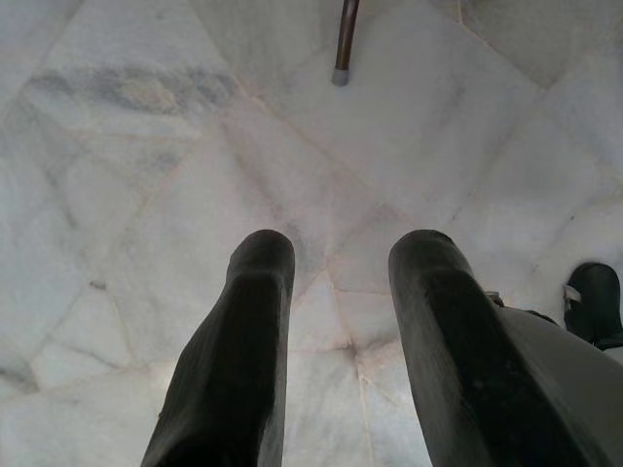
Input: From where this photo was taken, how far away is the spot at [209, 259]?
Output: 25.7 inches
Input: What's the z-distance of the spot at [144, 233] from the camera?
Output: 26.1 inches
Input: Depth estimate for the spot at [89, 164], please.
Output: 26.5 inches
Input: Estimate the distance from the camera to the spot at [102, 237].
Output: 26.5 inches
